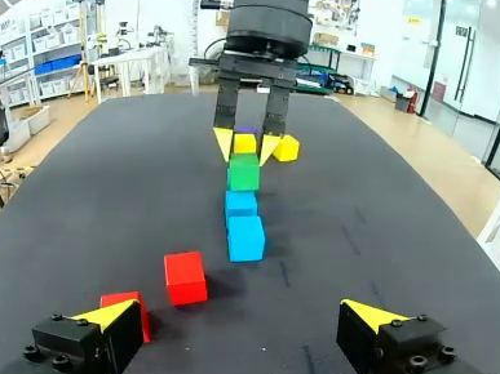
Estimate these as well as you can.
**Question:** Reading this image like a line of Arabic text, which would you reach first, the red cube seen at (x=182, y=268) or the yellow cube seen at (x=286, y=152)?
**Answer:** the yellow cube

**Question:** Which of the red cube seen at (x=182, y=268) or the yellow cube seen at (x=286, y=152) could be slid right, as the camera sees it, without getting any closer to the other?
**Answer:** the yellow cube

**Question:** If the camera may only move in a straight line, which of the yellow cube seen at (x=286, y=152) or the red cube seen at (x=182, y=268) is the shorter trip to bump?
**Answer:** the red cube

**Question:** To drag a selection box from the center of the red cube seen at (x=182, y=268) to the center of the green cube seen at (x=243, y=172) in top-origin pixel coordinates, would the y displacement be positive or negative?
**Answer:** negative

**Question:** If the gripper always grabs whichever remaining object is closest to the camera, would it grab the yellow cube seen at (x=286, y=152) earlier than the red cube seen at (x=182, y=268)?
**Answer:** no

